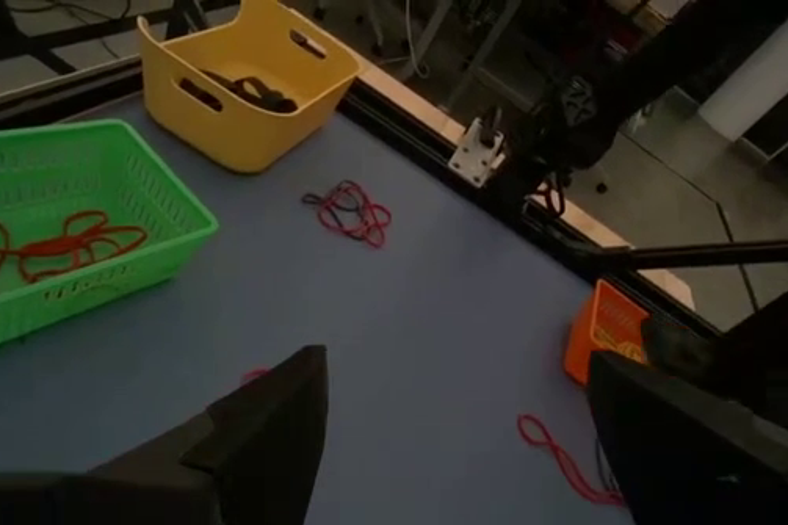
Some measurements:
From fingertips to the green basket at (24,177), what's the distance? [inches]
13.7 in.

